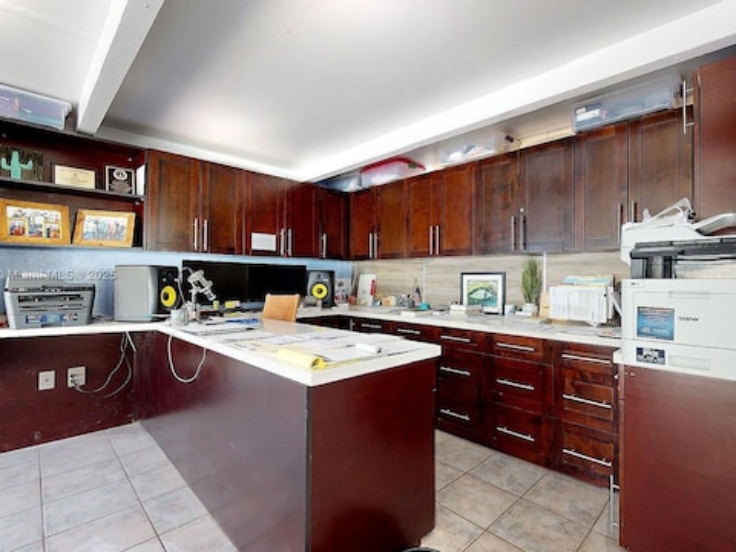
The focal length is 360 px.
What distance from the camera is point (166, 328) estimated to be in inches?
101

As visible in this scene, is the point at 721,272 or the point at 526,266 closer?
the point at 721,272

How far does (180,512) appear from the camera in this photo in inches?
79.2

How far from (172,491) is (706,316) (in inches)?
111

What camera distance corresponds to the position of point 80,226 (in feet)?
10.4

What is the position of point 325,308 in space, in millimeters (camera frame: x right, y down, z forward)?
(-428, 365, 4111)

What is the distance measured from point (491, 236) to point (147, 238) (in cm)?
292

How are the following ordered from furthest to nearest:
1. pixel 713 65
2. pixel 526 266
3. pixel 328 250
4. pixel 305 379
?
1. pixel 328 250
2. pixel 526 266
3. pixel 713 65
4. pixel 305 379

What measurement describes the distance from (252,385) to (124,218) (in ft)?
8.27

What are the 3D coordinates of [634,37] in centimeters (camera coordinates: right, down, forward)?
(144, -129, 178)

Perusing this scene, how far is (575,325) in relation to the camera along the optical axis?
2.39m

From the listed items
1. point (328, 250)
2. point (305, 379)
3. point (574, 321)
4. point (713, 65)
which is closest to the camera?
point (305, 379)

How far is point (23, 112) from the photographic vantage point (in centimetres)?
283

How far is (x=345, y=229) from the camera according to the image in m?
4.55

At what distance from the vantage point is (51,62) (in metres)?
2.43

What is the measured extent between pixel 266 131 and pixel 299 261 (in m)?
1.62

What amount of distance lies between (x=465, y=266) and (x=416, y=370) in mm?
2159

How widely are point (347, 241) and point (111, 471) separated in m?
2.97

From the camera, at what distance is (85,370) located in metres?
3.20

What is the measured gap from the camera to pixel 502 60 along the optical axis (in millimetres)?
2073

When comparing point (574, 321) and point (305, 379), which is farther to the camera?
point (574, 321)

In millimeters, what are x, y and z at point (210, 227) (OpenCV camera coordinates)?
(-1444, -458, 3638)
